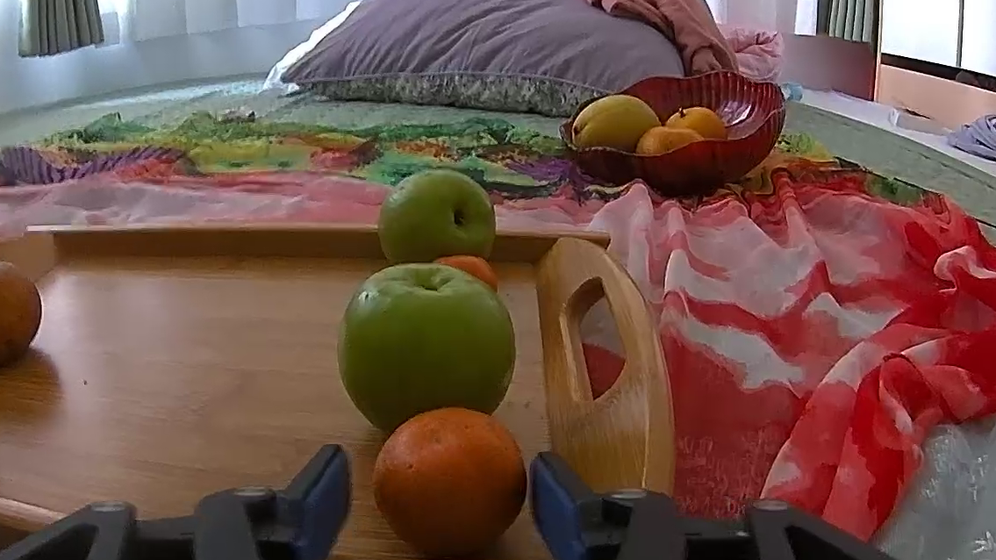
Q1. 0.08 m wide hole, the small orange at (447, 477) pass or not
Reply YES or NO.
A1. YES

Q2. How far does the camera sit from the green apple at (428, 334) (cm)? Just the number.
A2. 19.4

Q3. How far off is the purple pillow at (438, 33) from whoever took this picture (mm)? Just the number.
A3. 974

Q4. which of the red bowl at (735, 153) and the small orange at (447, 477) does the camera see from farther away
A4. red bowl

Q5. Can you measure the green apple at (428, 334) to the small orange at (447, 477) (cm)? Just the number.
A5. 6.5

